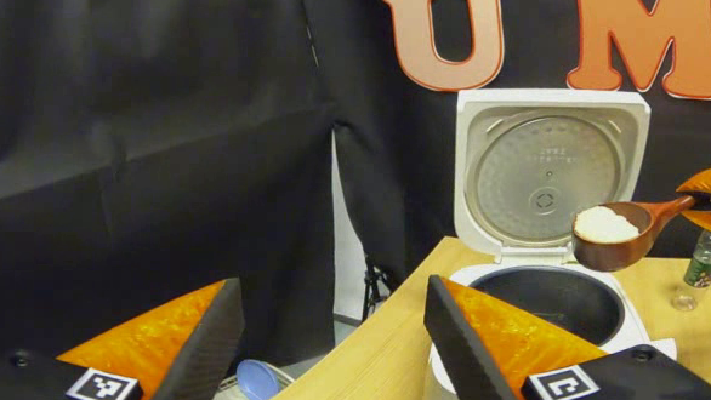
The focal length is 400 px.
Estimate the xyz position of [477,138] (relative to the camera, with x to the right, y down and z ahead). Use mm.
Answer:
(149, -80, 448)

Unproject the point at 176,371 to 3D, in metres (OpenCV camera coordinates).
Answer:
(-0.045, 0.055, 0.087)

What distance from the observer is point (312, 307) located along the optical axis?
4.313 feet

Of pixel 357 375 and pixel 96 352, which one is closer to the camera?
pixel 96 352

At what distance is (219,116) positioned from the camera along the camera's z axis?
0.764m

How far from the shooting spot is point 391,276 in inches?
53.09

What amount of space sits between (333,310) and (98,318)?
959mm

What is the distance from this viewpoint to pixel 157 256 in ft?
2.179

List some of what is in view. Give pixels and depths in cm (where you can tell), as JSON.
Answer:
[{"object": "wooden spoon", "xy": [623, 232]}, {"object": "dark inner pot", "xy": [562, 295], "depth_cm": 47.3}]

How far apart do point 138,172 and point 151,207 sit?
77 millimetres

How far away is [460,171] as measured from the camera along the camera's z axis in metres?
0.473

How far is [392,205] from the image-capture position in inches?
48.14

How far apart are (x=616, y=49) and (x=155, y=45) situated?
0.913 metres

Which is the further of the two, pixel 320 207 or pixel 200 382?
pixel 320 207

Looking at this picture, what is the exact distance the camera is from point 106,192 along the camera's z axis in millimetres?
546

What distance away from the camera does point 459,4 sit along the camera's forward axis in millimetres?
776

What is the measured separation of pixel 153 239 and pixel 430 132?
731 millimetres

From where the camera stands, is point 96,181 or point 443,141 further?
point 443,141
